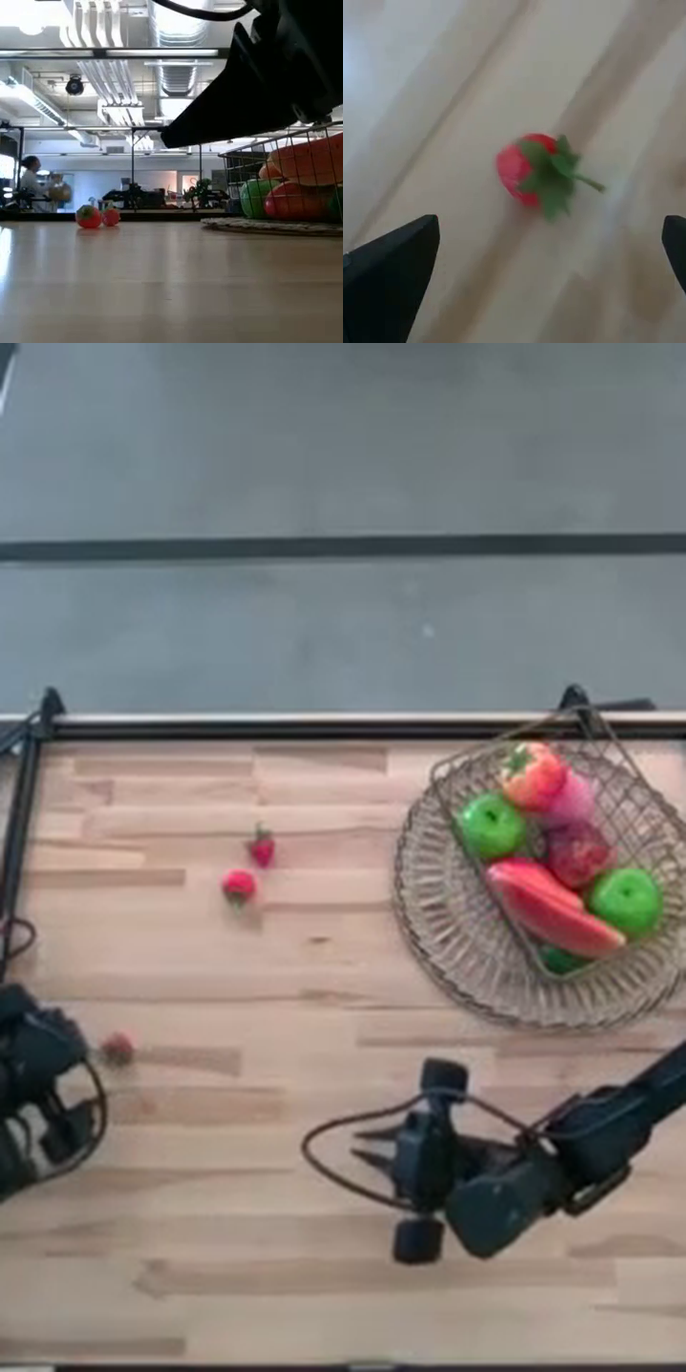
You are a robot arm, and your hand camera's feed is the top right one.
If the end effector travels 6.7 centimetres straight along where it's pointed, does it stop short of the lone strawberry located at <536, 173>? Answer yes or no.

No

